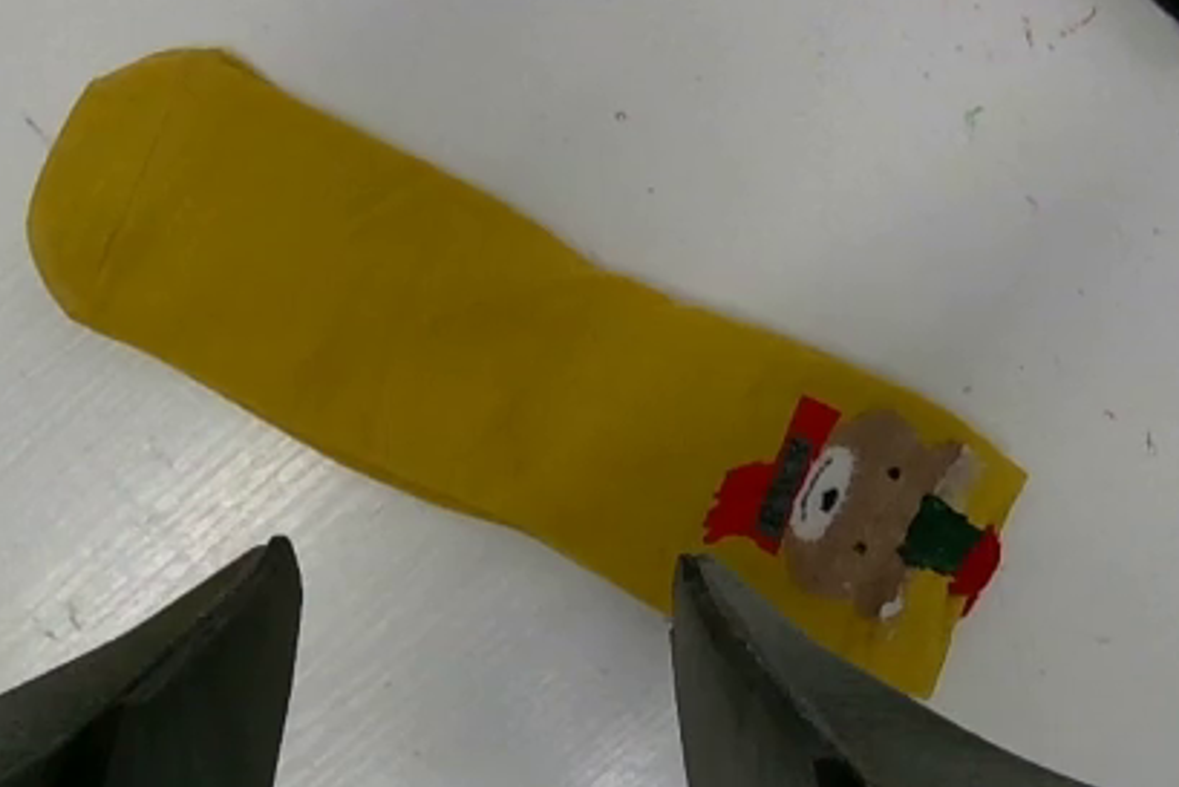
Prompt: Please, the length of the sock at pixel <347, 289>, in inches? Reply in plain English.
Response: My estimate is 10.9in.

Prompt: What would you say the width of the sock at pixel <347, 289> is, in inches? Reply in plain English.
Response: It's about 3.0in across.

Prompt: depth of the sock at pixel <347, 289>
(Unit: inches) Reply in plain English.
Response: That's 12.1in.

